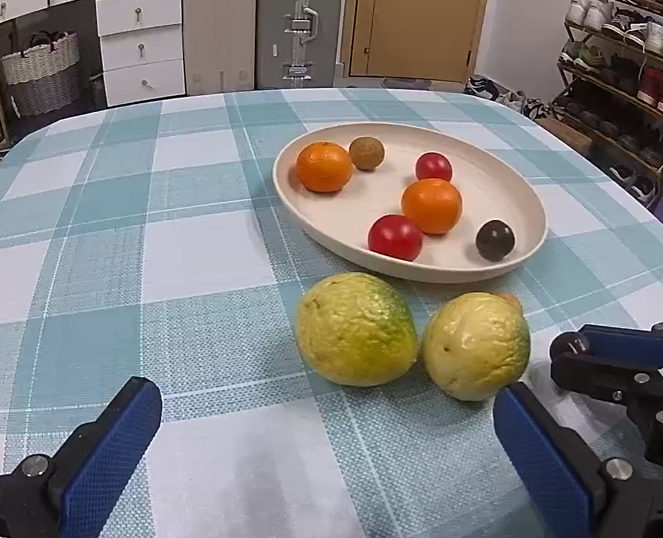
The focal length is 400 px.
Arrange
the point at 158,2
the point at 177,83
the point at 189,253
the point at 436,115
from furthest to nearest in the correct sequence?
the point at 177,83 > the point at 158,2 > the point at 436,115 > the point at 189,253

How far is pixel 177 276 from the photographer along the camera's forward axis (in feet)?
0.83

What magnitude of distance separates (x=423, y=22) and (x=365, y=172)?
8.070ft

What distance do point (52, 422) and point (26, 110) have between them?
2.04m

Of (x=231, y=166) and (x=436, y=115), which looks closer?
(x=231, y=166)

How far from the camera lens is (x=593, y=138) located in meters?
1.62

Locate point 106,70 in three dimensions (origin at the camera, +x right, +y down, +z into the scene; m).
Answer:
(-1.052, -0.932, 1.476)

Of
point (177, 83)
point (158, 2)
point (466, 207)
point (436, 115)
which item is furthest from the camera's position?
point (177, 83)

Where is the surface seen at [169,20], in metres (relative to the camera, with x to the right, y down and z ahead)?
(-0.715, -1.104, 1.409)

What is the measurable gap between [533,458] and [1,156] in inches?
87.31

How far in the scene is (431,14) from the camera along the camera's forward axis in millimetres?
2170

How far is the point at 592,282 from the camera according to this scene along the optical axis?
0.940ft

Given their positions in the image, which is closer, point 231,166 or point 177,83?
point 231,166

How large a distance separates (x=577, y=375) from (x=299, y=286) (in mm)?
180

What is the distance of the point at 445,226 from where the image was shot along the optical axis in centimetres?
29.2

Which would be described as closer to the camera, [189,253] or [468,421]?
[468,421]

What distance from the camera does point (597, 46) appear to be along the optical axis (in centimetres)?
149.5

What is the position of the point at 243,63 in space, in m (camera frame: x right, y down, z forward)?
(-0.409, -0.964, 1.654)

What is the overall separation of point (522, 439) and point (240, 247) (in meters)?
0.23

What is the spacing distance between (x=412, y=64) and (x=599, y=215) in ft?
8.01

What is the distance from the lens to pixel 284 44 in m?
1.64

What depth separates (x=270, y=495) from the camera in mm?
157

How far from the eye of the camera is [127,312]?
0.23 meters
